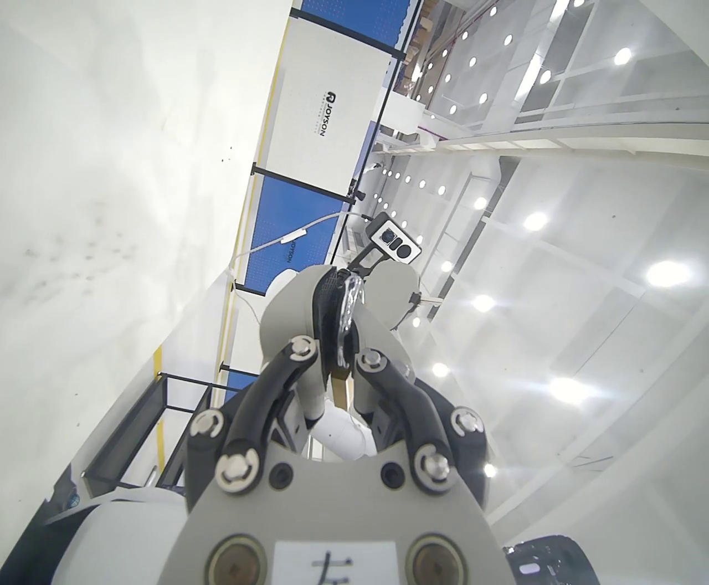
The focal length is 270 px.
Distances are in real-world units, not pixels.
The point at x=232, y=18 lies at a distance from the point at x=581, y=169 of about 777 centimetres.
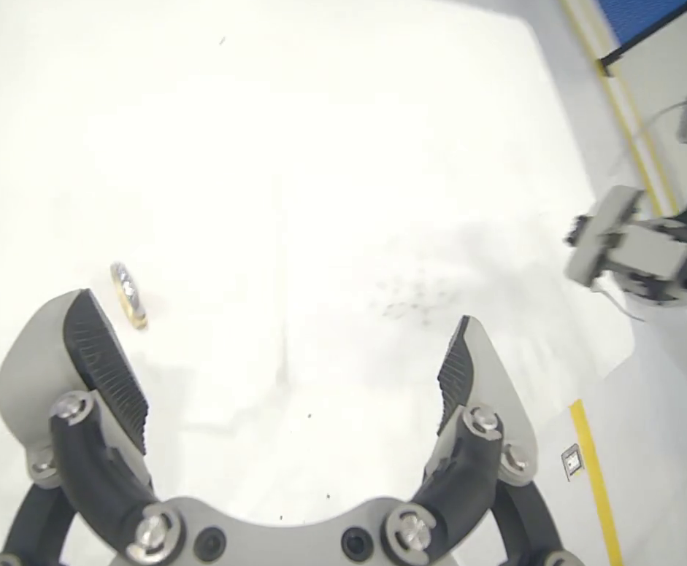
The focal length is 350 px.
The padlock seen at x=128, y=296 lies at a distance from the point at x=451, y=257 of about 33 centimetres.
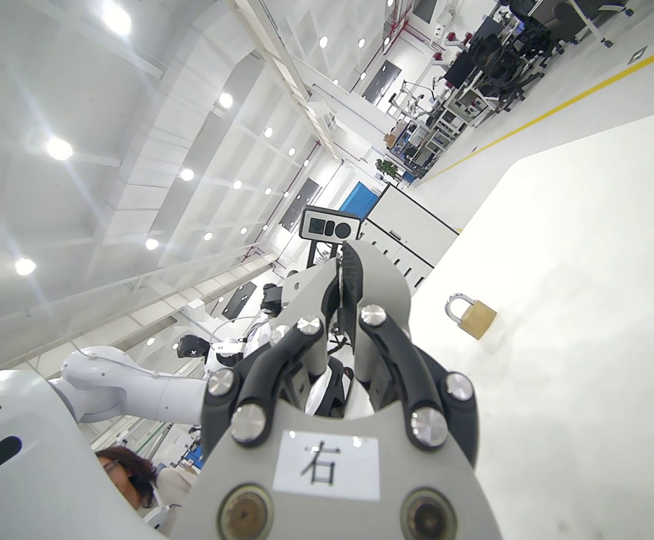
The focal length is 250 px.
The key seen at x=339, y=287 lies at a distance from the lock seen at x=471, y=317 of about 29 centimetres.
